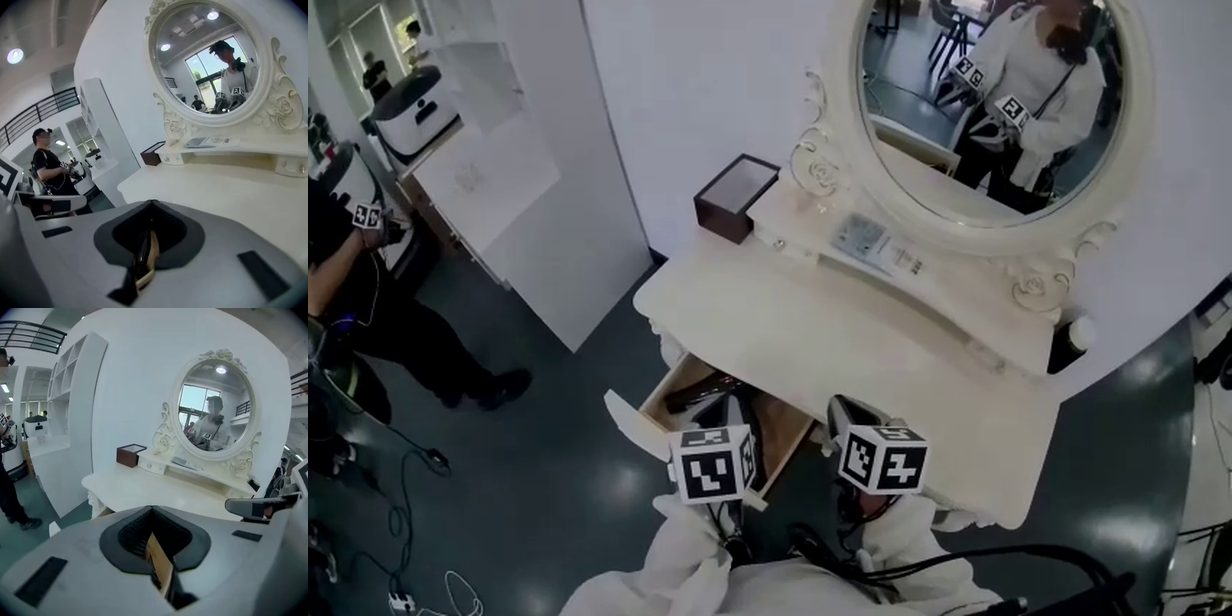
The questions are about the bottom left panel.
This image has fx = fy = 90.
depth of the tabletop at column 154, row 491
374 mm from the camera.
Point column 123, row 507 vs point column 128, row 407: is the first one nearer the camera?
Yes
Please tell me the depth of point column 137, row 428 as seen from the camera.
Its depth is about 625 mm.
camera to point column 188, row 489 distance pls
Estimated at 437 mm.
